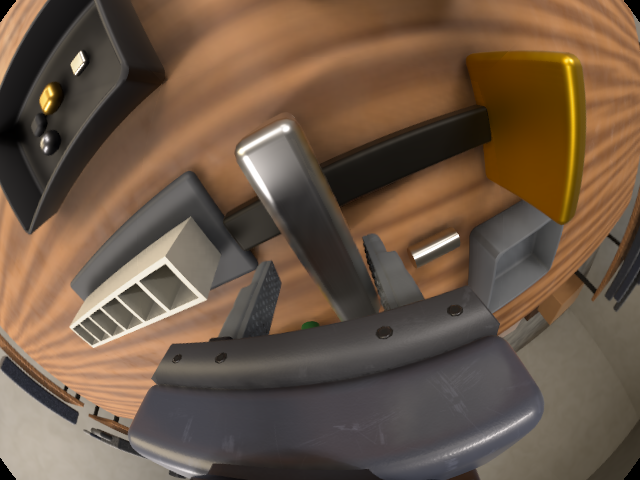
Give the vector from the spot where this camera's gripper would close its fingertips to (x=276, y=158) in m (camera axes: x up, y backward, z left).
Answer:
(0.040, 0.085, 0.014)

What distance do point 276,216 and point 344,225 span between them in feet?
0.09

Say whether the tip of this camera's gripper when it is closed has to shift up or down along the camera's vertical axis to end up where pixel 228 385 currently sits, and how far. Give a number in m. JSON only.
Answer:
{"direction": "down", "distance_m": 0.026}

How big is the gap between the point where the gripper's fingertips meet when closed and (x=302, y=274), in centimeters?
6.5

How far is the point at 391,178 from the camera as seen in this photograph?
156 mm

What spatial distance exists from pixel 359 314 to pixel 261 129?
9.9cm

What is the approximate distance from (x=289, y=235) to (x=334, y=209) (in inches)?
0.76

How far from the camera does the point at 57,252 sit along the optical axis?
0.508 feet

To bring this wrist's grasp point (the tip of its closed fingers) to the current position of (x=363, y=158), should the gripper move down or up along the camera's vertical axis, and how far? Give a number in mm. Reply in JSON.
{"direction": "up", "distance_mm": 68}

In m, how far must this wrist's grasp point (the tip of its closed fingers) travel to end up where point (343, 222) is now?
0.07

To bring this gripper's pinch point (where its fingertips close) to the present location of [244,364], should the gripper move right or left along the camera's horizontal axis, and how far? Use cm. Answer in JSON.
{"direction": "left", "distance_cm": 2.2}

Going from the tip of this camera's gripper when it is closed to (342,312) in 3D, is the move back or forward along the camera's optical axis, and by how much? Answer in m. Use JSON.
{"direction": "back", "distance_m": 0.040}

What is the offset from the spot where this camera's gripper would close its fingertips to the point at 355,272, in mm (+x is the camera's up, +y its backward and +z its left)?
(0, 54, -16)

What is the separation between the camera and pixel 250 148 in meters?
0.07

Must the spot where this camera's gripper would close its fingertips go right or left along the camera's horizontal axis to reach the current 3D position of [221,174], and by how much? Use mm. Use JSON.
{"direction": "left", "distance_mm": 72}

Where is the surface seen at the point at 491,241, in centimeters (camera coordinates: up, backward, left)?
(-0.1, -18.8, -17.0)

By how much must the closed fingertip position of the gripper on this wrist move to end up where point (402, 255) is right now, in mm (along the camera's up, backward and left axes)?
(-1, -65, -82)

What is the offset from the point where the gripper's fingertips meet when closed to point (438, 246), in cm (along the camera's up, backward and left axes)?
(0.8, -4.1, -10.9)

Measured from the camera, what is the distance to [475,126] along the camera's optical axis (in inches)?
5.44

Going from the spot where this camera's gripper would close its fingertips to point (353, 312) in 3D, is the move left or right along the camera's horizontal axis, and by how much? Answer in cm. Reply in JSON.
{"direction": "right", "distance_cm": 1.8}
